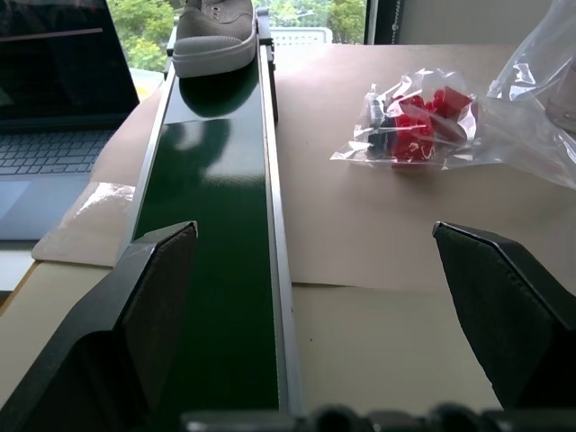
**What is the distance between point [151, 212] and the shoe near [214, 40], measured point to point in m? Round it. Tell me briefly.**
The segment joining point [151, 212] and the shoe near [214, 40] has a length of 0.19 meters.

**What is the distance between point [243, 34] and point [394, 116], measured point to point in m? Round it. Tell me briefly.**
The segment joining point [243, 34] and point [394, 116] has a length of 0.16 meters.

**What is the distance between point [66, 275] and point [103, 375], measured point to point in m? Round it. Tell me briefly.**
The segment joining point [66, 275] and point [103, 375] has a length of 0.24 meters.

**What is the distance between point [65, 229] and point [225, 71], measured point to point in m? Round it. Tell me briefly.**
The segment joining point [65, 229] and point [225, 71] has a length of 0.20 meters.

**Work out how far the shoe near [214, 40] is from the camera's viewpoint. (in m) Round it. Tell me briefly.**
The shoe near [214, 40] is at a depth of 0.32 meters.

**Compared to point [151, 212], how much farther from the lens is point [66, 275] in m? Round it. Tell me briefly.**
The front-to-back separation from point [151, 212] back to point [66, 275] is 0.04 meters.

